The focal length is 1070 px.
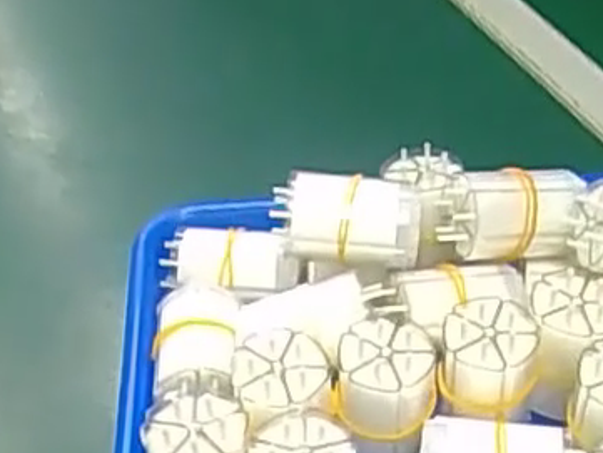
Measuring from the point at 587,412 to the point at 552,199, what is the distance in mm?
106

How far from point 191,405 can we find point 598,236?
0.593ft

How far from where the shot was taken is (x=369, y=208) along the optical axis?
18.44 inches

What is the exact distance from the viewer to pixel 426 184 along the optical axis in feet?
1.620

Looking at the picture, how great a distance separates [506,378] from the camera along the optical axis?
413 millimetres

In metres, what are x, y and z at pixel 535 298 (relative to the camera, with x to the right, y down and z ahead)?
(0.099, 0.030, 0.445)

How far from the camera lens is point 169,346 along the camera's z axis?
45.4 centimetres

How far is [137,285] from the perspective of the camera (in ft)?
1.702

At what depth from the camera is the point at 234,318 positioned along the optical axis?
1.536 ft

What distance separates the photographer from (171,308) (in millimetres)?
474

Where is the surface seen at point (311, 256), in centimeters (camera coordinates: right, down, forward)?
(0.5, 1.4, 47.3)

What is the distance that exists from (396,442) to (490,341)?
0.056m

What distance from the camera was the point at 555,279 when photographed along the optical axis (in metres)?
0.443

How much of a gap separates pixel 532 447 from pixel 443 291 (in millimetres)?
82

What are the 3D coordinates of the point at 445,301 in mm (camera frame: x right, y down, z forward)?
(62, 32, 457)

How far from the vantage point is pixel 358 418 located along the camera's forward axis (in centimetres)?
42.1
